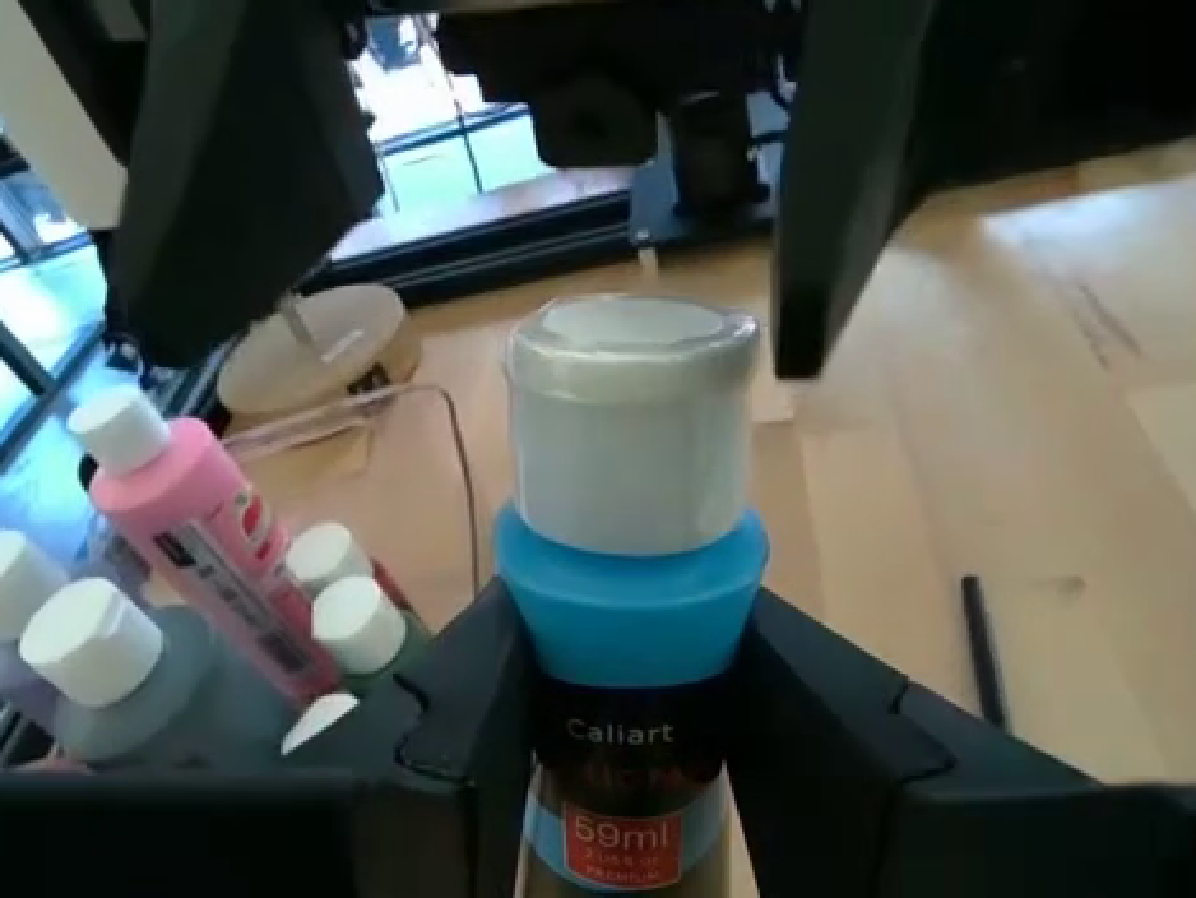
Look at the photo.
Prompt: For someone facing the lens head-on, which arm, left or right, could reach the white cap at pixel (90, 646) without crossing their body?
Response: right

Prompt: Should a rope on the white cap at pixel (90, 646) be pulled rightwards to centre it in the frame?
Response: yes

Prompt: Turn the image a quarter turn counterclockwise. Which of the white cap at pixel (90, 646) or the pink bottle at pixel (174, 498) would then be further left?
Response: the pink bottle

